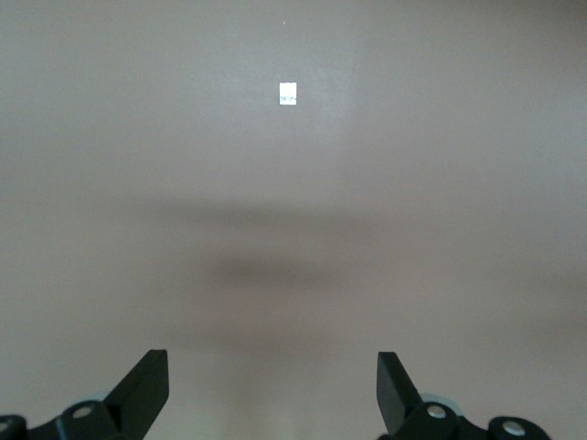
distance camera pixel x=470, y=299
(in cm)
The estimated depth of pixel x=470, y=299 from the camera is 60.3 cm.
distance camera pixel x=18, y=248
(in cm)
The estimated depth of pixel x=18, y=248 from the camera is 54.7 cm.
distance camera pixel x=348, y=54
(in cm)
The estimated depth of pixel x=348, y=54 from the camera is 50.0 cm.
